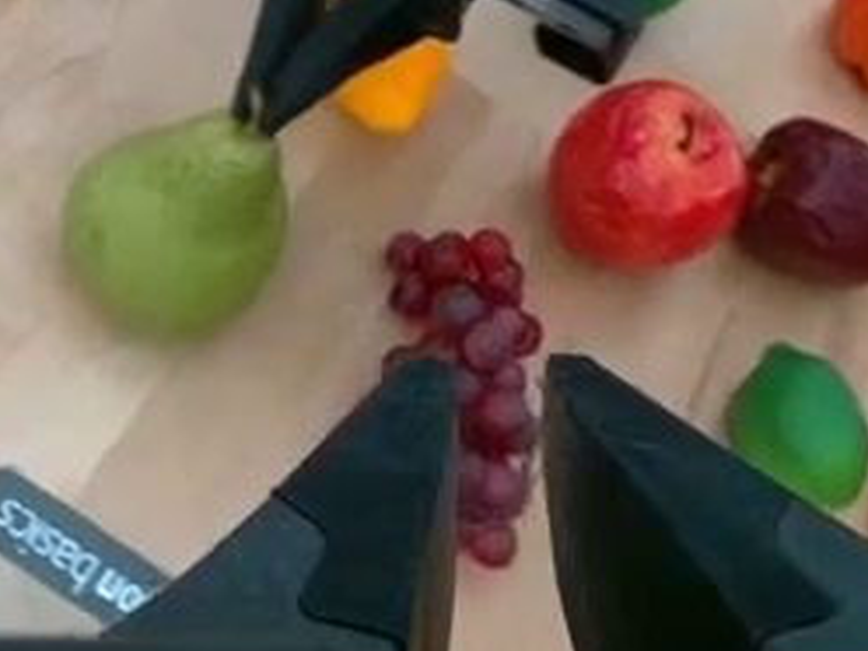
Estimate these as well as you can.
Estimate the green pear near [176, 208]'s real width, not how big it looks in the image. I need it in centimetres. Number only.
7.7
